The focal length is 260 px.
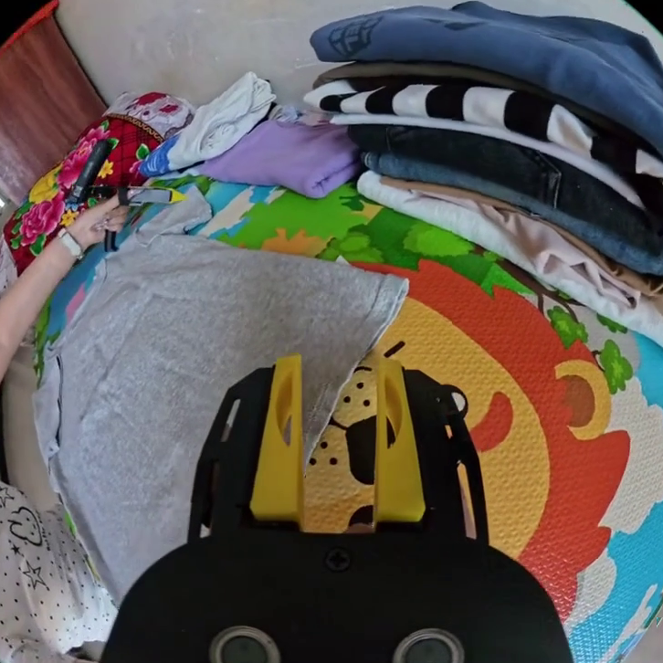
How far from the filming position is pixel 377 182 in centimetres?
34.3

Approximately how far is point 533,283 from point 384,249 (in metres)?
0.189

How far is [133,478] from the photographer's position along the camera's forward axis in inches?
8.75

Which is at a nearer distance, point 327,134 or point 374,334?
point 374,334

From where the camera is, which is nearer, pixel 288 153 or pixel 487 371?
pixel 487 371

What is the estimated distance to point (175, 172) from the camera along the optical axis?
0.674 meters

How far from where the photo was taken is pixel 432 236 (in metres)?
0.312

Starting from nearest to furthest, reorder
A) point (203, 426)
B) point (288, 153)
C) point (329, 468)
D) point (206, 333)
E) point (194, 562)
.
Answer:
point (194, 562) < point (329, 468) < point (203, 426) < point (206, 333) < point (288, 153)

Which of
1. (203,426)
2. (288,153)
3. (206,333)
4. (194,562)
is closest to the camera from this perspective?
(194,562)

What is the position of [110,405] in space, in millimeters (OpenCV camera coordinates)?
(-323, 97, 283)

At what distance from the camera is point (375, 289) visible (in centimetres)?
26.3

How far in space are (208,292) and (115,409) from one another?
0.708ft

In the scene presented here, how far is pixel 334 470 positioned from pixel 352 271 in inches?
8.00

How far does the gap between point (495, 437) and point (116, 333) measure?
54.6cm

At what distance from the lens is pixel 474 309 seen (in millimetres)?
245

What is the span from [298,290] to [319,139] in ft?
1.273

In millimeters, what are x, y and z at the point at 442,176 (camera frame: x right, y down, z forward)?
(130, -188, 264)

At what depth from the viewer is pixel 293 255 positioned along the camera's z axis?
0.323 m

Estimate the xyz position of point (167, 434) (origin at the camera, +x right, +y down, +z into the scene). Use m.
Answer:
(-0.186, 0.110, 0.240)

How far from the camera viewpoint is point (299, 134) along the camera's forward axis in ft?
1.716

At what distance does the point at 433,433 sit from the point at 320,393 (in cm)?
15.6

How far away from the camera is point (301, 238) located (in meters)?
0.356

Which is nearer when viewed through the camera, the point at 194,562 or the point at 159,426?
the point at 194,562
